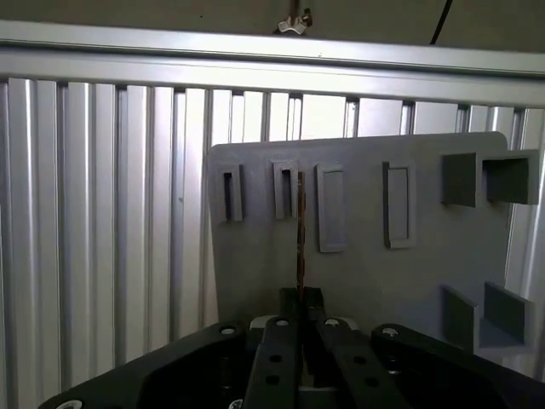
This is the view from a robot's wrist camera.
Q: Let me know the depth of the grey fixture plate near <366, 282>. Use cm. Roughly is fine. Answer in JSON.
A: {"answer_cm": 24}
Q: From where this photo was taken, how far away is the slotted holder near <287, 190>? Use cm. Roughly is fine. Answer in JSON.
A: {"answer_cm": 22}
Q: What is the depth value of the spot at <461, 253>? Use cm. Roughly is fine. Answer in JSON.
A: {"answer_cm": 24}
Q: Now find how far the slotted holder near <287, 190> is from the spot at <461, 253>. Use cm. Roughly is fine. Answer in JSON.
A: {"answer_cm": 13}
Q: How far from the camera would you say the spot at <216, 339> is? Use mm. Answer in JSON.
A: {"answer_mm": 105}
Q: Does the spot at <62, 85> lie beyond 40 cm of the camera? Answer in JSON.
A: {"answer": false}
